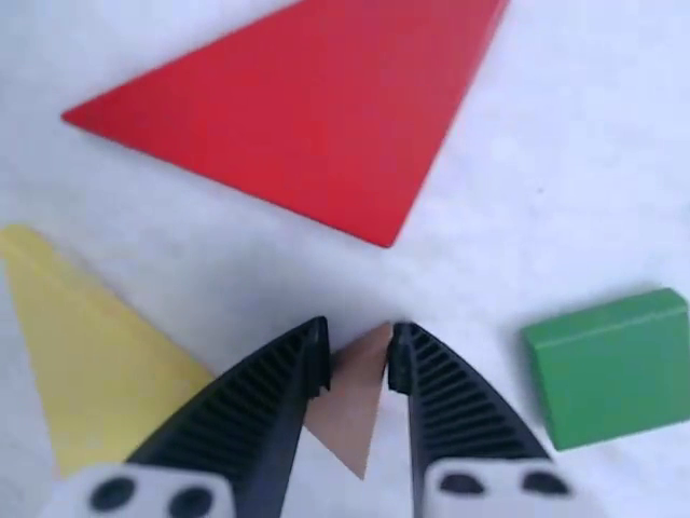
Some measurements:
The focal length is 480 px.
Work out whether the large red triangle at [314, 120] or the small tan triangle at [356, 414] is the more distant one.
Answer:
The small tan triangle
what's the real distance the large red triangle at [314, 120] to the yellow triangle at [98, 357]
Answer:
Approximately 83 mm
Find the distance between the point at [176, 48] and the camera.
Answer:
Approximately 86 mm
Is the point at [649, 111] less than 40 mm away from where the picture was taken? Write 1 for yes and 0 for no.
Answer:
0
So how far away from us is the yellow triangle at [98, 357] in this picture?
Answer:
Approximately 121 mm
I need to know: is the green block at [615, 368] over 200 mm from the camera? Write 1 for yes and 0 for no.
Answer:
0
